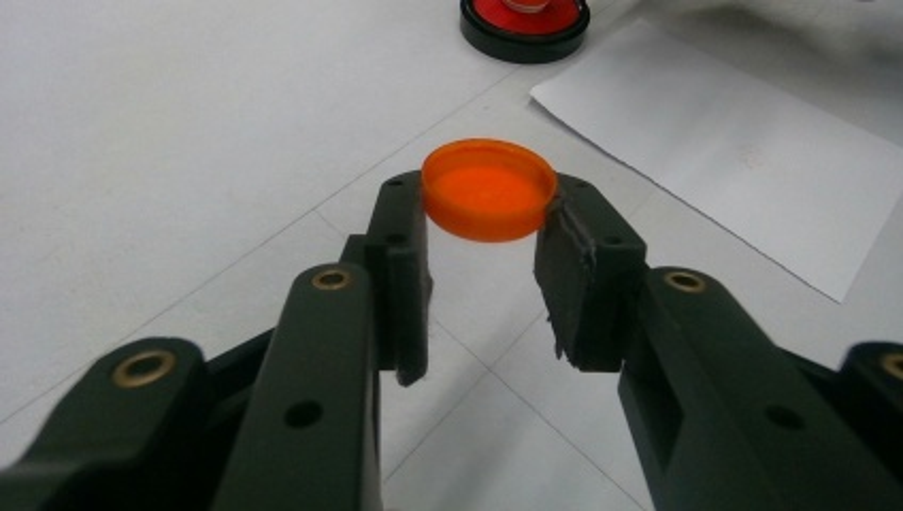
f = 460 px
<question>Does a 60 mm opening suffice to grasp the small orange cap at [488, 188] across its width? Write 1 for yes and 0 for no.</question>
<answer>1</answer>
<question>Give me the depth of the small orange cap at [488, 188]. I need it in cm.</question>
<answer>About 11.0 cm.</answer>
